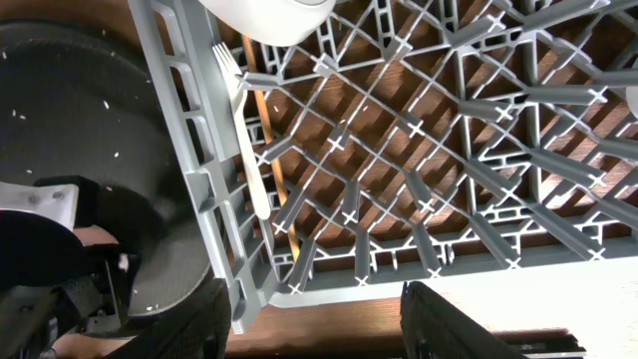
Measured left/right from the fingertips, the dishwasher rack near column 419, row 189 sits 8.1 centimeters to the right.
The axial distance from the jaws to the dishwasher rack near column 419, row 189 is 15.8 centimeters.
From the hand's current position, the white fork near column 241, row 141 is to the left.
To reach the chopsticks near column 274, row 170, the hand has to go left.
Depth-wise, along the approach, the chopsticks near column 274, row 170 lies in front of the fingers by 20.7 centimeters.
Counting only the direction the gripper points, the white fork near column 241, row 141 is ahead of the jaw tips by 21.1 centimeters.
